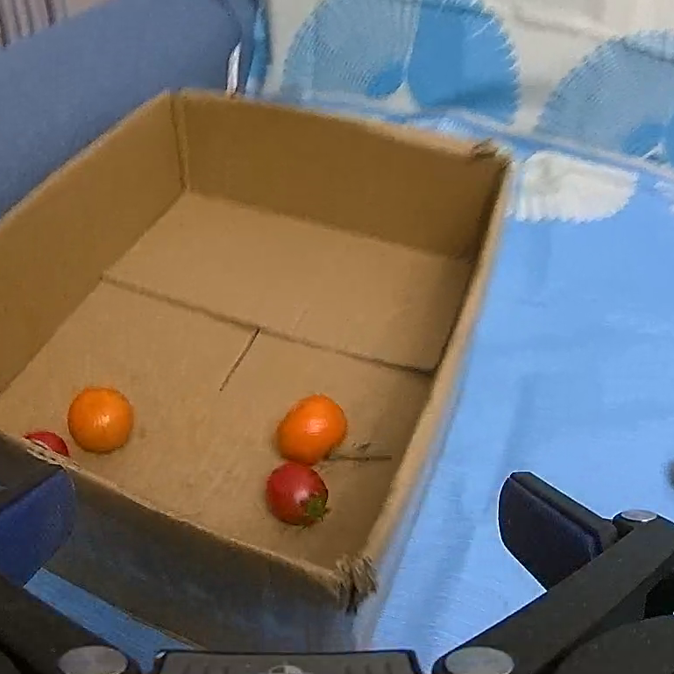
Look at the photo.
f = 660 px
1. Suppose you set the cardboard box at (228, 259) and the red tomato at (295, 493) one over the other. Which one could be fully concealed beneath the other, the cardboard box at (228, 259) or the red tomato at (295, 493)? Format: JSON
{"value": "the red tomato"}
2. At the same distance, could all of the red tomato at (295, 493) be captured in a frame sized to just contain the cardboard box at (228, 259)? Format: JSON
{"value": "yes"}
